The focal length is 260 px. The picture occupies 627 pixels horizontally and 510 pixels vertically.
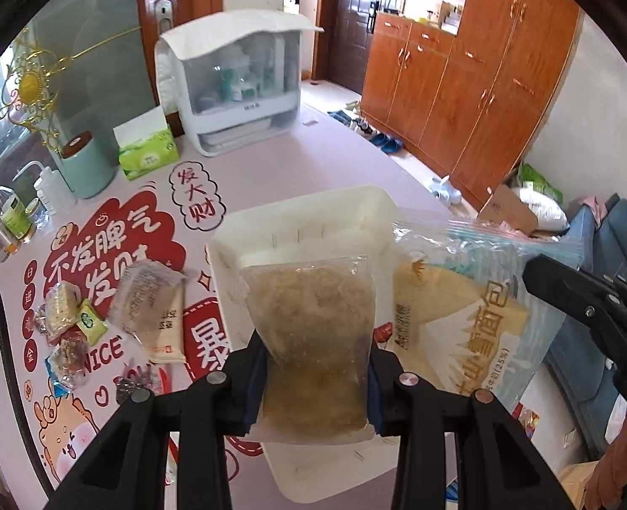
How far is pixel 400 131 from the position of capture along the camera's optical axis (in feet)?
5.875

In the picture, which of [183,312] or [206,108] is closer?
[183,312]

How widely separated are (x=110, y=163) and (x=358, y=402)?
66.6cm

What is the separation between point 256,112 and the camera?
44.8 centimetres

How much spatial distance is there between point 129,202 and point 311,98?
2.418m

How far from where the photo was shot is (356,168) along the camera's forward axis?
501mm

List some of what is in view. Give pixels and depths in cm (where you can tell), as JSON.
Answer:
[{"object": "white bin", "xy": [302, 219], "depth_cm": 34.7}, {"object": "white dish cabinet", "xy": [234, 93], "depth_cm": 41.0}, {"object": "mint canister", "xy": [87, 164]}, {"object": "green tissue pack", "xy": [148, 152], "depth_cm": 42.9}, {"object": "blue-and-white bread bag", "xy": [458, 316]}]

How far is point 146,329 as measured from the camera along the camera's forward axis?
25.5cm

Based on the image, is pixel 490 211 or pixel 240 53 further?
pixel 490 211

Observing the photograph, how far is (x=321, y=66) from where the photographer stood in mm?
2545

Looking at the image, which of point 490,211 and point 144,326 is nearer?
point 144,326

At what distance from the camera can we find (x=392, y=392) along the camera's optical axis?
0.230ft

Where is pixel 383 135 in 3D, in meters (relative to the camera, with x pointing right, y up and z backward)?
(0.552, 0.949, -1.848)

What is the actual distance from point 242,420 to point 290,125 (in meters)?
0.599

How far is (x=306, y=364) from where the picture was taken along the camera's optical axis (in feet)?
0.303

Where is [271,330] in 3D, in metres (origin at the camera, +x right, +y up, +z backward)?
(-0.015, -0.028, -0.092)

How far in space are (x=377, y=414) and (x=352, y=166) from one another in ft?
1.629

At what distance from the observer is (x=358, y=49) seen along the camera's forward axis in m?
2.097
